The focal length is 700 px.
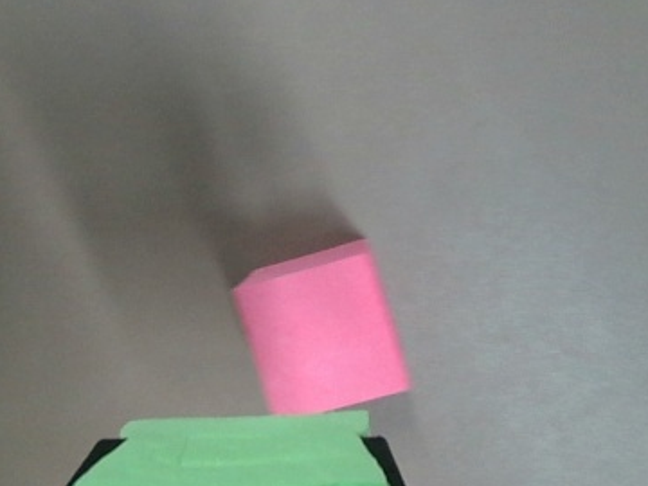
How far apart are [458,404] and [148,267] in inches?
6.68

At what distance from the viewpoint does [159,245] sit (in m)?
0.351

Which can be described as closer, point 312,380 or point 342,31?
point 312,380

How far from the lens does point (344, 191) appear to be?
1.131 ft

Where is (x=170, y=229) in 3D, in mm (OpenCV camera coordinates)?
(-78, -7, 350)

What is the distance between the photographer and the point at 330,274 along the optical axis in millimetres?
290

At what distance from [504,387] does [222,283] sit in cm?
14.9

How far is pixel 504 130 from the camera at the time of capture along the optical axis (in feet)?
1.110

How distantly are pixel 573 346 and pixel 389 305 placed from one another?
9.1 cm

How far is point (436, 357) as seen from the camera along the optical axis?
351 millimetres

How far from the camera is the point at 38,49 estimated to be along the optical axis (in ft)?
1.123

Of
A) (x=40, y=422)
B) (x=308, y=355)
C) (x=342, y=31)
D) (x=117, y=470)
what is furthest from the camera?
(x=40, y=422)

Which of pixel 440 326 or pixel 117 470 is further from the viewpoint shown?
pixel 440 326

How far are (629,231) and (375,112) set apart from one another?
0.441ft

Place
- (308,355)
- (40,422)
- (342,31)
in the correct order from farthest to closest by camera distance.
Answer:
(40,422), (342,31), (308,355)

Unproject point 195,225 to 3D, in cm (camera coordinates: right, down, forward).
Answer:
(-6.5, -0.9, 34.9)

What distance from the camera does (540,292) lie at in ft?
1.133

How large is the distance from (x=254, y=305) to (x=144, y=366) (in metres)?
0.099

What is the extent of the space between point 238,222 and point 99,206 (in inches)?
2.83

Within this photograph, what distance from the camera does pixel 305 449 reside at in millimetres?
139

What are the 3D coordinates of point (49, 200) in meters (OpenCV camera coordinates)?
(-0.141, -0.022, 0.351)

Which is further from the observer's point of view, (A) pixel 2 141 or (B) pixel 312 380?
(A) pixel 2 141

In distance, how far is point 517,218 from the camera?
342 millimetres
